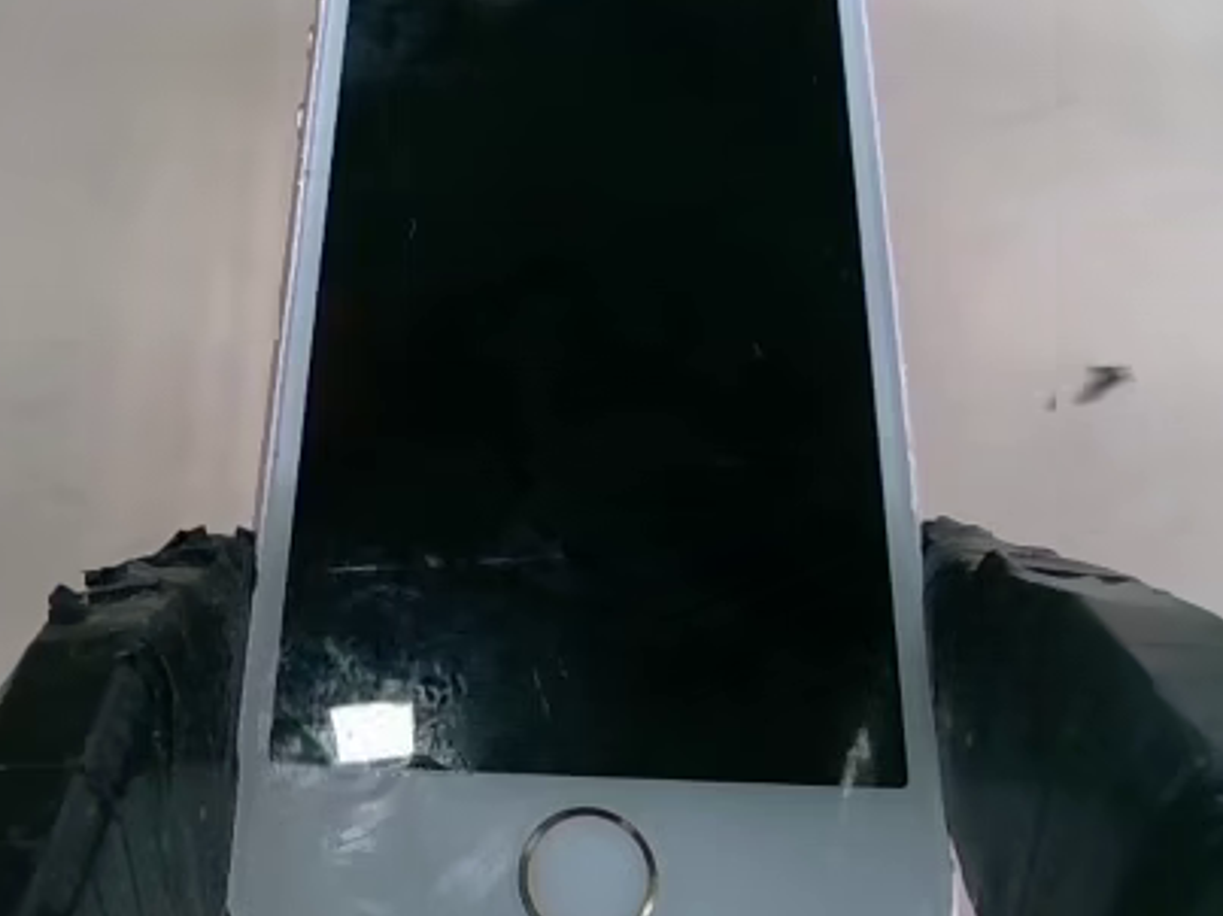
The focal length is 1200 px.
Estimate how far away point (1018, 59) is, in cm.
16.0
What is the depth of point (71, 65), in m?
0.149
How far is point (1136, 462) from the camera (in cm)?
14.1
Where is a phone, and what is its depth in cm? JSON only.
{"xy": [578, 365], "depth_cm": 10.6}
